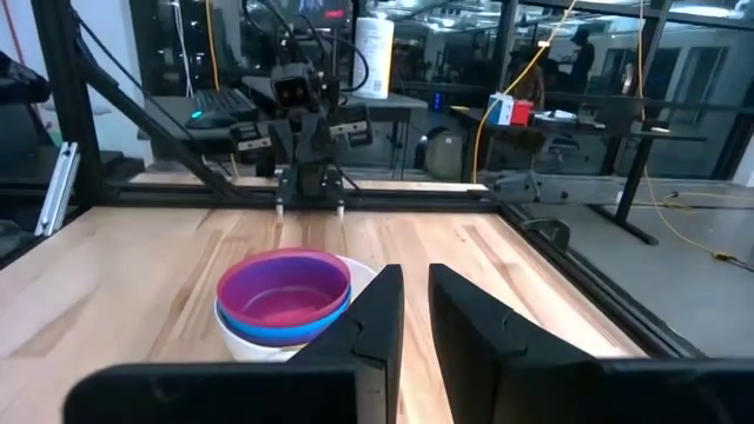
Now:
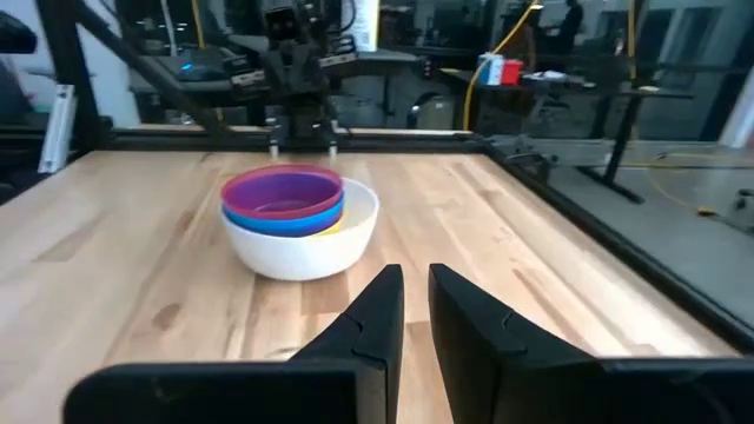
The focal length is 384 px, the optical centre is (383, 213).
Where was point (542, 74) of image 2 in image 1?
[552, 114]
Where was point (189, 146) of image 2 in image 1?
[192, 203]
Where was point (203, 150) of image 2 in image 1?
[206, 207]
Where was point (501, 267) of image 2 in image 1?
hidden
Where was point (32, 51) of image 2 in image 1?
[44, 101]
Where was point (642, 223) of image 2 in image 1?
[656, 265]
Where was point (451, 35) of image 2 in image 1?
[461, 69]
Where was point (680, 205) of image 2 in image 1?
[695, 247]
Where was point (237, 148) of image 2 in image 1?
[242, 206]
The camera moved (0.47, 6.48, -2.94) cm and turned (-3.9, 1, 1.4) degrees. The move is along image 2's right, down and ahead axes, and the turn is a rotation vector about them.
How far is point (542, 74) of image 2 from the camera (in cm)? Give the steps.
Match in image 1: (552, 114)
Lens distortion: small
With the camera's turn undone = (552, 114) rotated by (3.9, -1, -1.4) degrees = (545, 82)
Parallax in y = 82 − 74 = 8 px, too small to triangulate
Depth ≈ 279.8 cm
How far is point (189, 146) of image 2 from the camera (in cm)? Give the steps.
Match in image 1: (192, 203)
Lens distortion: small
With the camera's turn undone = (192, 203) rotated by (3.9, -1, -1.4) degrees = (182, 181)
Parallax in y = 181 − 146 = 35 px
Pixels from centre = 181 − 213 = -32 px
Depth = (focal length × move down − pixels from centre × move ahead) ÷ parallax = (384 × 6.48 − (-32) × (-2.94)) ÷ 35 = (2488.32 − 94.08) ÷ 35 = 2394.24 ÷ 35 = 68.4 cm
